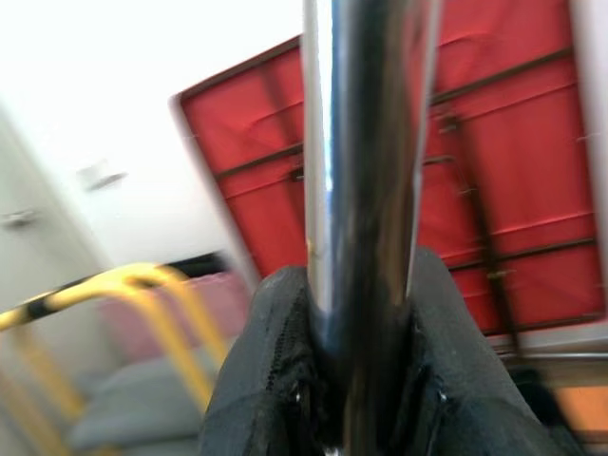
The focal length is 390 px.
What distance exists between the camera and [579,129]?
2.631 feet

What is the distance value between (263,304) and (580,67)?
3.141 ft

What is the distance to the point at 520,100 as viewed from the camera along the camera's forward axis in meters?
0.808

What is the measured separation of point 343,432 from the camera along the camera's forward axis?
6.9cm

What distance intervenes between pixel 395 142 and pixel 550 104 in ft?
3.025

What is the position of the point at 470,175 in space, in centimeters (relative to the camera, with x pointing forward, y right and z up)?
(86.5, 37.5, 10.5)

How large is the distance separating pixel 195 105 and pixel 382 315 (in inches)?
39.56

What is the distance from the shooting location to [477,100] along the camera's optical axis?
2.704 ft

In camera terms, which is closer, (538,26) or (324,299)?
(324,299)

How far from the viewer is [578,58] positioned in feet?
2.526

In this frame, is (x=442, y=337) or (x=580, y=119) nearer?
(x=442, y=337)

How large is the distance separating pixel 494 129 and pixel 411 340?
0.893 metres

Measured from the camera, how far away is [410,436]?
0.064 metres

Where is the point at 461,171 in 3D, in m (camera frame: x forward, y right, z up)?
(0.867, 0.355, 0.114)

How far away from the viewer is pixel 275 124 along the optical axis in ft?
3.098

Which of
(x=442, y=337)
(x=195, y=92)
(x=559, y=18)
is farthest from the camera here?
(x=195, y=92)

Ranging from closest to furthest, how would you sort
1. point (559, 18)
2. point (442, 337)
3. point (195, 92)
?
point (442, 337) → point (559, 18) → point (195, 92)

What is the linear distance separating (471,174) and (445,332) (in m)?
0.884

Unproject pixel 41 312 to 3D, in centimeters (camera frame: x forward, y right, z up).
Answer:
(88.2, -59.8, -20.6)

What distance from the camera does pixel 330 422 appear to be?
69 mm

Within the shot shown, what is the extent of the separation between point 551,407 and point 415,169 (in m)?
0.916

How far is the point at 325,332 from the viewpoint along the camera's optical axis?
64 millimetres
